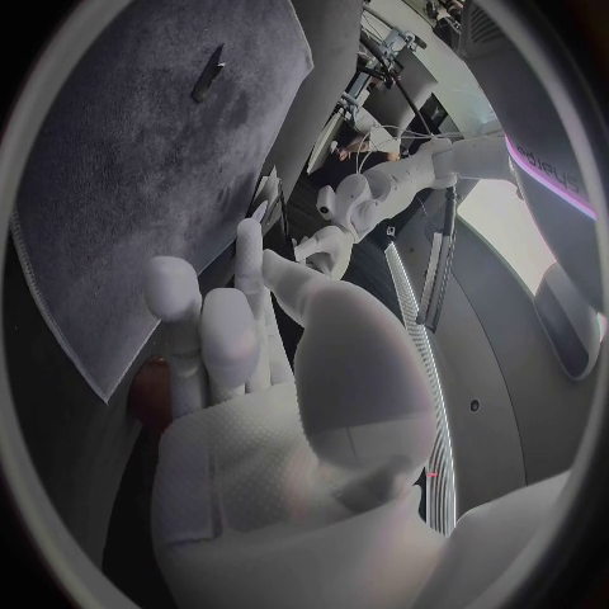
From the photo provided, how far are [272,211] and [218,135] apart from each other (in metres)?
0.407

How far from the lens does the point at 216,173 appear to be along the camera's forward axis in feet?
0.519

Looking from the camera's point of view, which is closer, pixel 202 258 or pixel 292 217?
pixel 202 258

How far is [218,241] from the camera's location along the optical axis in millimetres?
264

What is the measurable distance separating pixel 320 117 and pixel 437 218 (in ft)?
8.742

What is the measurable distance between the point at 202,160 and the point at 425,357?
2093mm

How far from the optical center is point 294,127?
30.0cm

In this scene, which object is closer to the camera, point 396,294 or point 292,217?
point 292,217

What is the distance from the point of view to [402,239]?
2.584 metres

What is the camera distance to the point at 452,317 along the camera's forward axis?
1359mm

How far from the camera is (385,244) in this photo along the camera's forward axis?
285.6 cm

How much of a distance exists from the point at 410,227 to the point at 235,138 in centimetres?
317.7

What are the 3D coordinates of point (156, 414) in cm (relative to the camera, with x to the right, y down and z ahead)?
(-17.9, 11.1, 15.1)

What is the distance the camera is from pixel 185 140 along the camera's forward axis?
9.3 centimetres

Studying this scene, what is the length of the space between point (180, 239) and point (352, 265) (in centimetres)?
183.4

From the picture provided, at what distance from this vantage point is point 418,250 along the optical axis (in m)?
2.214

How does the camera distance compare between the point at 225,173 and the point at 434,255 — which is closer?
the point at 225,173

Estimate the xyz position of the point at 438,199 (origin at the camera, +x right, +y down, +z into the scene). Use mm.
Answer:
(2243, -1355, 2037)

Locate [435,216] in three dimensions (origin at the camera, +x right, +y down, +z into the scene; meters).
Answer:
(2.114, -1.095, 2.032)

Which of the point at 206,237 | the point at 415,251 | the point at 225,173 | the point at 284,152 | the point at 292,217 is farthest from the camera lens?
the point at 415,251

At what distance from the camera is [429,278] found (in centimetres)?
67.0

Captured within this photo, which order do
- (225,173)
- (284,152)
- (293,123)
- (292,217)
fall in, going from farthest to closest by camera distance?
(292,217), (284,152), (293,123), (225,173)

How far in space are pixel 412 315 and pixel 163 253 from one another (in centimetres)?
241.6
